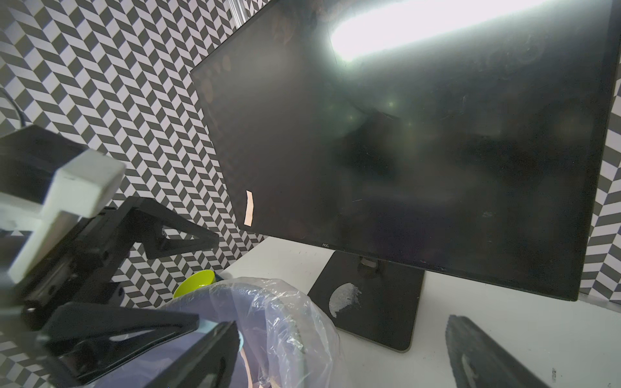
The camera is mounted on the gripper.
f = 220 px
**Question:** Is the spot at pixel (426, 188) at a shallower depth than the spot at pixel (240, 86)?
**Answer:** yes

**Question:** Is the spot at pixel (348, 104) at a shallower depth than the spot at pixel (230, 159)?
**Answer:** yes

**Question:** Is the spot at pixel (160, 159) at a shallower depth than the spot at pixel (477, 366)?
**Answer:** no

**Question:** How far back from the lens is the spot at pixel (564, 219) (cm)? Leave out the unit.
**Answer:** 18.5

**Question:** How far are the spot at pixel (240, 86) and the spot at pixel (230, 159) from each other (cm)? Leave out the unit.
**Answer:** 15.2

